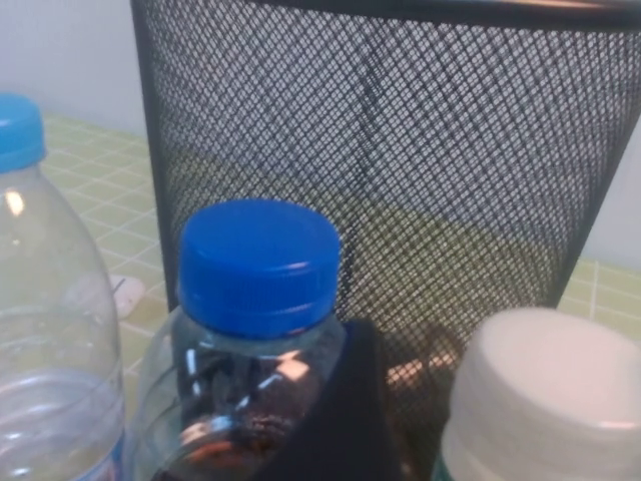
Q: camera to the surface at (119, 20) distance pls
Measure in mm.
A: Close to 781 mm.
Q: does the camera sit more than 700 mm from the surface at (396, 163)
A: no
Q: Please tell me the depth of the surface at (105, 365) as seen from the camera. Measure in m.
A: 0.307 m.
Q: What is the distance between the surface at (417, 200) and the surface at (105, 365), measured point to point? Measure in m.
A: ~0.208 m
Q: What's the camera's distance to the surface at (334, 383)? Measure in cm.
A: The camera is 9.1 cm from the surface at (334, 383).
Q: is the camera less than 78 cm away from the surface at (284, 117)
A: yes
